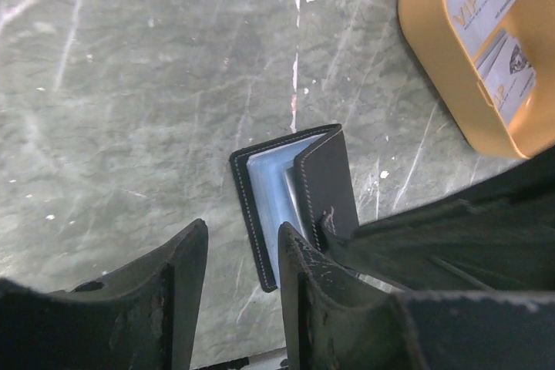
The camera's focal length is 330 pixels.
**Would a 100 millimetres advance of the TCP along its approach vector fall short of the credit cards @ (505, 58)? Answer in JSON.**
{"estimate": true}

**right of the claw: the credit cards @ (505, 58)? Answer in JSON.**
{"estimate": true}

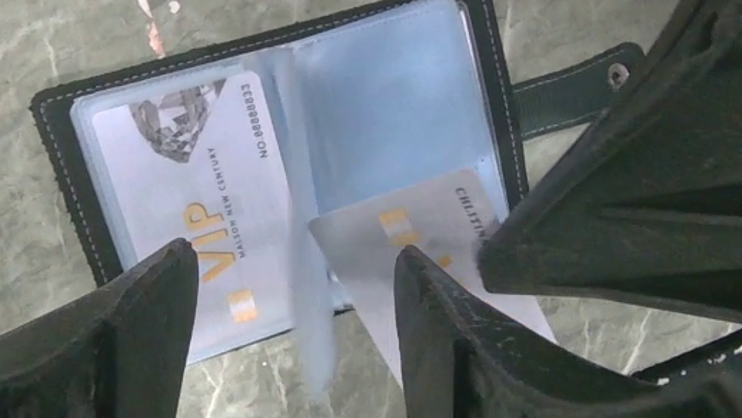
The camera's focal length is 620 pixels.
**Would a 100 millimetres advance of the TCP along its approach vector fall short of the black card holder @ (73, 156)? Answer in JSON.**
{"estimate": false}

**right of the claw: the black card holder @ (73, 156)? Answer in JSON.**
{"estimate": false}

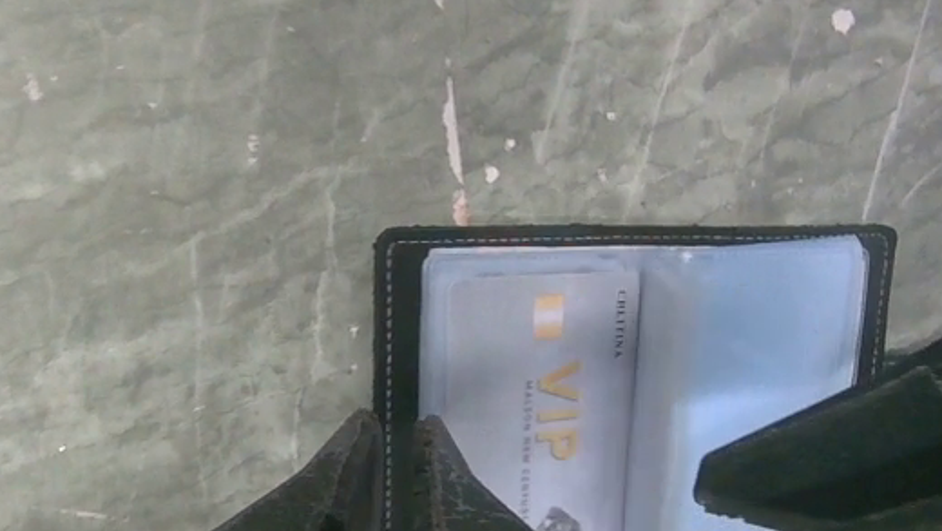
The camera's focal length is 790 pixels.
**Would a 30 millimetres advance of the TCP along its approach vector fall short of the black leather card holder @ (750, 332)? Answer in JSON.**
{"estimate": true}

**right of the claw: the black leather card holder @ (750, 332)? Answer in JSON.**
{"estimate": true}

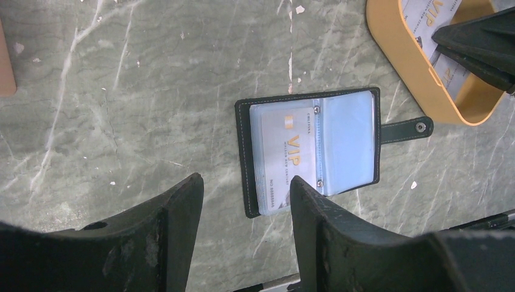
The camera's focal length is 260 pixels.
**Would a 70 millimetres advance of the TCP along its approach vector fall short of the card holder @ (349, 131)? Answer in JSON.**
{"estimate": true}

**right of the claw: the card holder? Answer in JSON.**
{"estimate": true}

